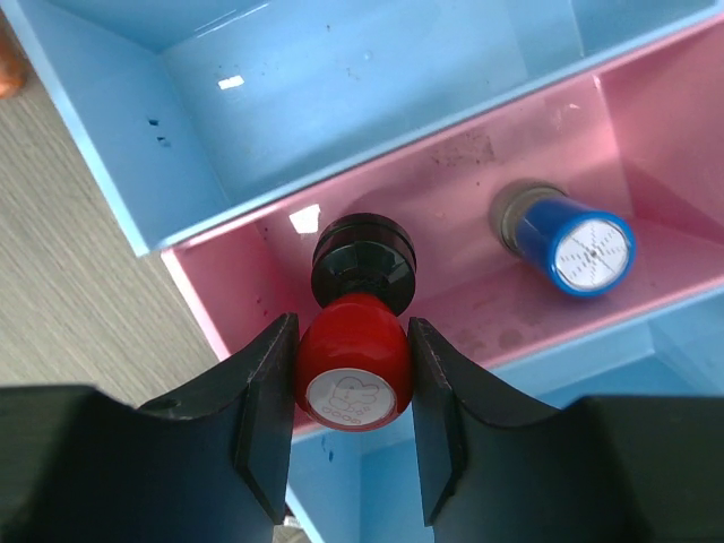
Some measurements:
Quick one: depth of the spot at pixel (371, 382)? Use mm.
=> 116
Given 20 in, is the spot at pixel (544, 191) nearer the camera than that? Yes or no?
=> Yes
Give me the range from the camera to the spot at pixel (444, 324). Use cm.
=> 17.4
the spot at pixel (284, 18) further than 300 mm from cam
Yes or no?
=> No
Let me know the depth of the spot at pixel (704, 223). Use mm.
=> 147
